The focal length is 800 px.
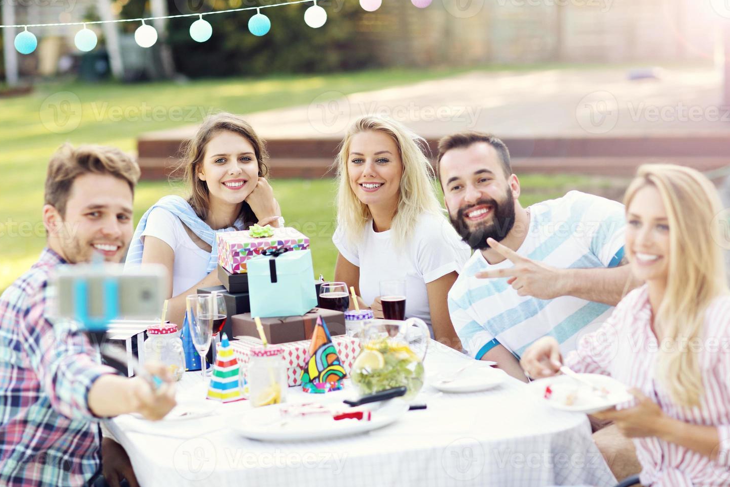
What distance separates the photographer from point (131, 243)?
3.80 m

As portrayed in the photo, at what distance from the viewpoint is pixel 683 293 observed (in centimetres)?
204

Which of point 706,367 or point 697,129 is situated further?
point 697,129

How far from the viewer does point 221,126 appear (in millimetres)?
3736

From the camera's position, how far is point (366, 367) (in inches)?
88.3

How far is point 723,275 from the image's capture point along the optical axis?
81.0 inches

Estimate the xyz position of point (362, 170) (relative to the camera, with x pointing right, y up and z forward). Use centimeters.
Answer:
(-1, 33, 362)

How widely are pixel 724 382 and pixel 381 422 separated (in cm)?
86

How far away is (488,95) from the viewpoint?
14.3m

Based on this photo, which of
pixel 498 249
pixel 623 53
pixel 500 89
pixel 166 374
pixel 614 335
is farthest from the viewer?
pixel 623 53

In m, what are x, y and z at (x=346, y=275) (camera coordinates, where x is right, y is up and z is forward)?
(-0.09, -0.15, 3.85)

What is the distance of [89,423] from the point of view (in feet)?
7.15

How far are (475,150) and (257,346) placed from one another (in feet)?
3.80

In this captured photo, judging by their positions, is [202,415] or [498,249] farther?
[498,249]

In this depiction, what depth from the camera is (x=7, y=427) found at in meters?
2.07

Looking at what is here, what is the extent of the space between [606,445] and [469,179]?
109 centimetres

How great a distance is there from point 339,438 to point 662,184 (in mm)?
1045

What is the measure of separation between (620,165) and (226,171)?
21.9ft

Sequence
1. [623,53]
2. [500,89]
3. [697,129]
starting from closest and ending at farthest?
[697,129]
[500,89]
[623,53]

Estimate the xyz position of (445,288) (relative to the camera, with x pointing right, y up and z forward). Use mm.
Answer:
(349, -193, 3483)

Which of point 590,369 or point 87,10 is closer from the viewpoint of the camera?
point 590,369

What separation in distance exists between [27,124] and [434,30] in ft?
31.9

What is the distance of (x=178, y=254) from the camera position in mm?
3639
